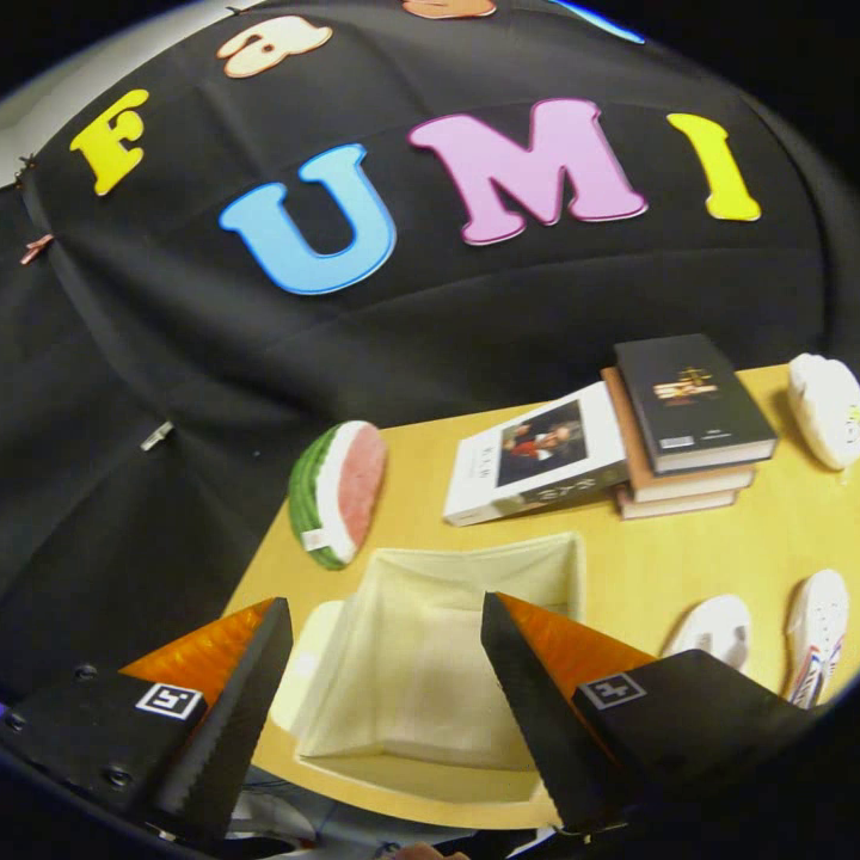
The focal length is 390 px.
Input: If the arm on the image's left takes whichever of the two is further left, which does it take, the watermelon-slice toy or the white book?
Output: the watermelon-slice toy
Input: In the camera image, which way does the gripper travel when it goes straight from the white book over to the watermelon-slice toy: left or right?
Output: left
